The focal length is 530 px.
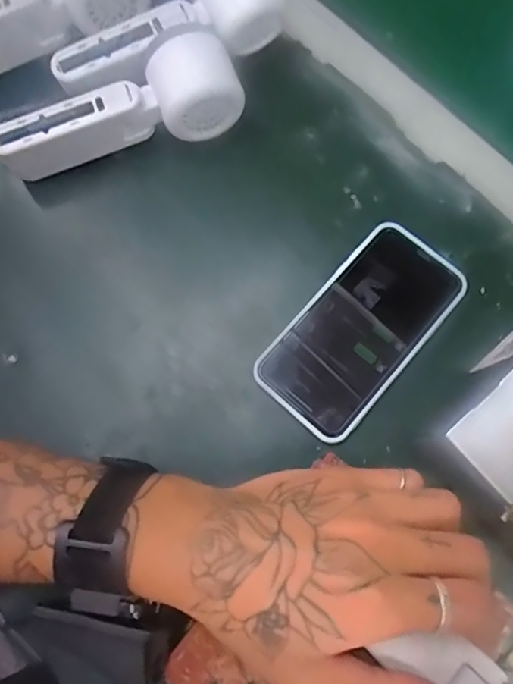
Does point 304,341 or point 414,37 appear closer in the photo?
point 304,341

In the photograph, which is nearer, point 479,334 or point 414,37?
point 479,334

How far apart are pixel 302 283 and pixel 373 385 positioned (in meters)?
0.082

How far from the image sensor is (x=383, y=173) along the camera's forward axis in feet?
1.227

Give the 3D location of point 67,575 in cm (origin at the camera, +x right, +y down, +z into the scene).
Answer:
(-8.9, 10.9, 25.3)

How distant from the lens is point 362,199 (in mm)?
371

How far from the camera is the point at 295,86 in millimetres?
378

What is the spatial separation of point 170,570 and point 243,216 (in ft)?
0.744

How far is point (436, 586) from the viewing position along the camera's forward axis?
0.225m

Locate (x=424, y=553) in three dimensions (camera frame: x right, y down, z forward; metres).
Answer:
(0.075, 0.094, 0.236)

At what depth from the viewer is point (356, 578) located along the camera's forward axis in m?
0.226

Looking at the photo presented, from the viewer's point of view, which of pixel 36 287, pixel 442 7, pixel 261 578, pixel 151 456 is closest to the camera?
pixel 261 578

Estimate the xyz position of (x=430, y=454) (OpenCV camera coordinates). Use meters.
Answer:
(0.101, 0.065, 0.303)

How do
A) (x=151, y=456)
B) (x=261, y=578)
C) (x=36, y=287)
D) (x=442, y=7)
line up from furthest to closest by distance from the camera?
(x=442, y=7), (x=36, y=287), (x=151, y=456), (x=261, y=578)

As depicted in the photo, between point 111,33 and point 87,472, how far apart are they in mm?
279

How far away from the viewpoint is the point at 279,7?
0.366m

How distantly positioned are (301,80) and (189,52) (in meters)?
0.089

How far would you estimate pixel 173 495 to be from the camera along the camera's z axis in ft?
0.876

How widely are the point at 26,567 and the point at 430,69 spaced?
0.545m

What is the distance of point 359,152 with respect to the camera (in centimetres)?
37.7

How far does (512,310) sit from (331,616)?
23.5 cm

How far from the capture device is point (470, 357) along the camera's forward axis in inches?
13.79

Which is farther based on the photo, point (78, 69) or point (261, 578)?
point (78, 69)
